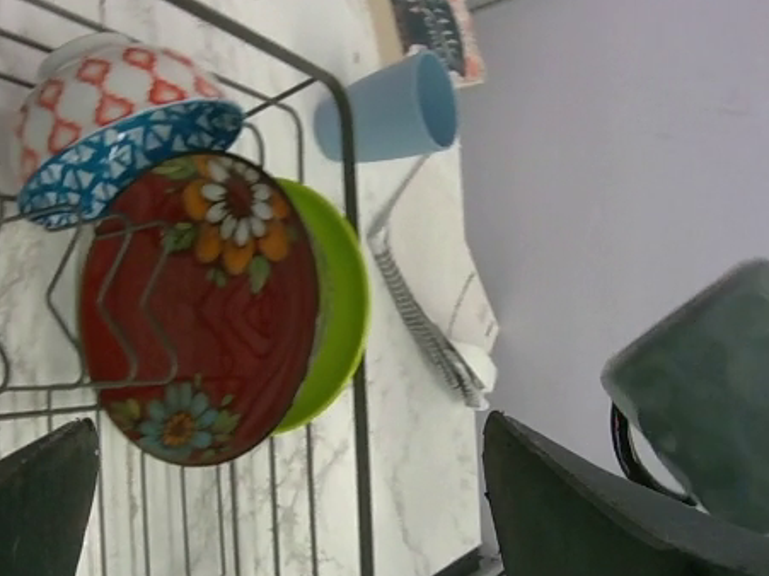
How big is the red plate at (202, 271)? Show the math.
Real size ≈ 15.5 cm
Opposite edges: (199, 154), (199, 464)
Size in pixels = 464 - 154 = 310 px
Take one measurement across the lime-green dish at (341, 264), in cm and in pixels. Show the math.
Real size ≈ 11.7 cm
Opposite edges: (322, 411), (323, 197)
Size in pixels = sqrt((323 - 322)^2 + (411 - 197)^2) = 214 px
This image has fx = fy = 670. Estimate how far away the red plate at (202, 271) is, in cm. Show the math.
Distance = focal length * real size / size in pixels = 670 * 15.5 / 310 = 33.5 cm
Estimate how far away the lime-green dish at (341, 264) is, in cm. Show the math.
Distance = focal length * real size / size in pixels = 670 * 11.7 / 214 = 36.6 cm
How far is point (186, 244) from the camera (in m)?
0.35
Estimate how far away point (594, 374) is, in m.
0.79
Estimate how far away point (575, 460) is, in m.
0.11
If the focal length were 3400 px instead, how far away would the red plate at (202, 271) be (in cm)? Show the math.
Distance = focal length * real size / size in pixels = 3400 * 15.5 / 310 = 170.0 cm
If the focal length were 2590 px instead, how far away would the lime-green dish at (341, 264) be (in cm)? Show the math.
Distance = focal length * real size / size in pixels = 2590 * 11.7 / 214 = 141.6 cm
